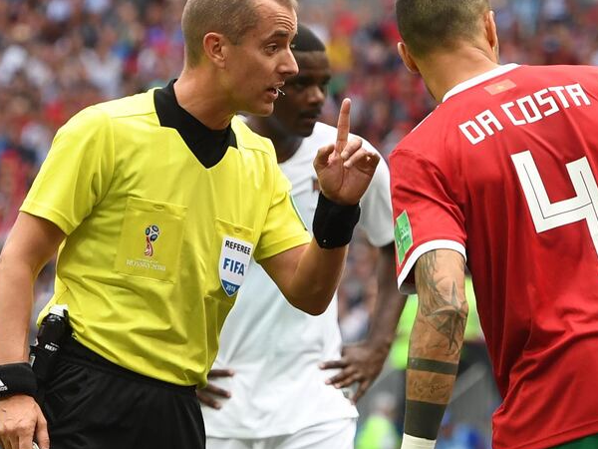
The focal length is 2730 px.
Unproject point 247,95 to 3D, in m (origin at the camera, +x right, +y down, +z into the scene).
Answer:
(-0.18, -0.46, 9.66)

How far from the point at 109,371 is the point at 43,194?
667 mm

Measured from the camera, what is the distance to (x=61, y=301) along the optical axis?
9.37 m

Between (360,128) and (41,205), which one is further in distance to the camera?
(360,128)

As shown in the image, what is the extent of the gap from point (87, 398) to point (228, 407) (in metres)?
2.79

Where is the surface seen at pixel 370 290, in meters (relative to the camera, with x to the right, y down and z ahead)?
(0.68, 0.63, 26.16)

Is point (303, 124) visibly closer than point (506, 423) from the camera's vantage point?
No

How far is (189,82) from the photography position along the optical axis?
9804mm

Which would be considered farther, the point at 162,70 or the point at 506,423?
the point at 162,70

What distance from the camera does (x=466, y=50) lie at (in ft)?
29.2

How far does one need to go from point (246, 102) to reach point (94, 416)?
4.32 feet

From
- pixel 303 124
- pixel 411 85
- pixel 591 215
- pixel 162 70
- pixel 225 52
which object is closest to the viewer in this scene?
pixel 591 215

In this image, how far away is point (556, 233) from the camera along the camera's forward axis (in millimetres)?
8146

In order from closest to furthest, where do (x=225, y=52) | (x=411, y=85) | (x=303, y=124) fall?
(x=225, y=52) < (x=303, y=124) < (x=411, y=85)

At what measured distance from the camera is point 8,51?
49.0 metres

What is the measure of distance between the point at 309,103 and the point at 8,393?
3.96 metres

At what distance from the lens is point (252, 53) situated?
9647 mm

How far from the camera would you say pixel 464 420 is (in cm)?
2395

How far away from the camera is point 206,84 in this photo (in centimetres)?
975

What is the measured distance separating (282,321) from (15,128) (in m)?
32.4

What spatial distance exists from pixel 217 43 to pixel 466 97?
1.41 meters

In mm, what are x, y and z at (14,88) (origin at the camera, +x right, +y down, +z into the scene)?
(-4859, -2323, 46666)

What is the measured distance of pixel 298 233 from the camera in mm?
10219
